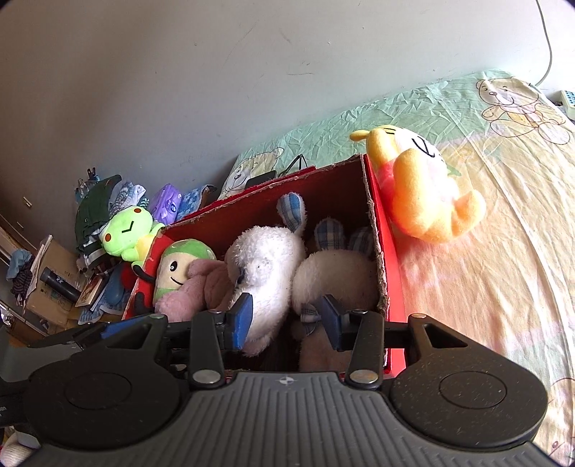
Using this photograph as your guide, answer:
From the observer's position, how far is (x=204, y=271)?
0.291 m

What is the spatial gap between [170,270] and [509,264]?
0.383 meters

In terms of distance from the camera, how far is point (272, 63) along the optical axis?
52.2 centimetres

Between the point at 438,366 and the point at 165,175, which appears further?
the point at 165,175

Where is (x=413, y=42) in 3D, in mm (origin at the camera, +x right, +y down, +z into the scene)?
(271, -414, 422)

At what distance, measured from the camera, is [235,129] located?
26.41 inches

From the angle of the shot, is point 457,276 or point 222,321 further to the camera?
point 457,276

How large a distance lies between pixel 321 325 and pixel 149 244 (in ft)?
1.567

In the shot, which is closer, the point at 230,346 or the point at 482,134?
the point at 230,346

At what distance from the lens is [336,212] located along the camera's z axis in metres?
0.286

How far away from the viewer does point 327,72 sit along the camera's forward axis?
20.54 inches

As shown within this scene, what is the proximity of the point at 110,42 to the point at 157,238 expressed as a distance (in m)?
0.613

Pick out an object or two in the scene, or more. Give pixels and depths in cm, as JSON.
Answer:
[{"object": "yellow toy", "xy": [421, 186], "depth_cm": 21.1}, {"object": "sheet", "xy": [503, 287], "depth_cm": 20.0}, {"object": "box", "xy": [377, 248], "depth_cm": 16.3}, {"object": "white plush", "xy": [266, 266], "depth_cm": 21.2}, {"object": "cream plush", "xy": [338, 277], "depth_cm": 19.6}]

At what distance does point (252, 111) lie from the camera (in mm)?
625

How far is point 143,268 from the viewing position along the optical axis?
1.024ft

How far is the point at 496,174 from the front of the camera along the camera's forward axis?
27.7cm

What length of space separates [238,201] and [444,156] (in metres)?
0.308

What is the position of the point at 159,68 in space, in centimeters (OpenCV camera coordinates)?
(-33.0, -42.6, 53.5)
